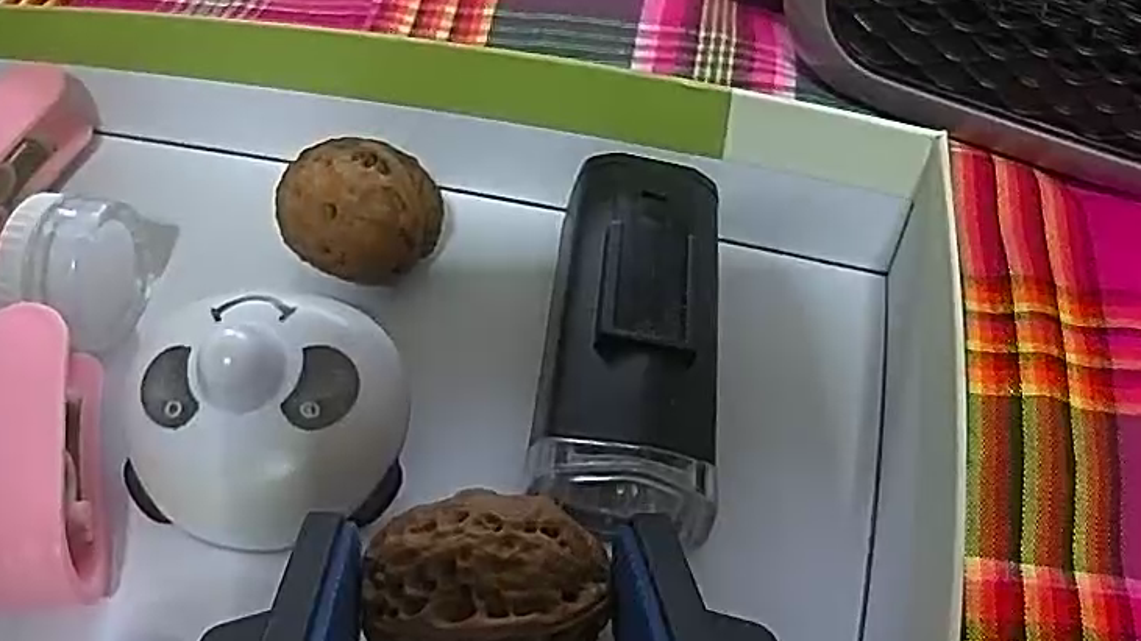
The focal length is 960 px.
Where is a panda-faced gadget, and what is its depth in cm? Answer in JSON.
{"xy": [270, 406], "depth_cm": 13.5}
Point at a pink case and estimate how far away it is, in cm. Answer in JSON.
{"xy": [28, 448], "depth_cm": 12.7}
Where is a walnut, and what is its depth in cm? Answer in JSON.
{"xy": [487, 594], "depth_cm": 10.8}
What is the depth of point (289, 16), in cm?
24.4
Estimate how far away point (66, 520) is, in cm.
12.3
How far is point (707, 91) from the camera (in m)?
0.156
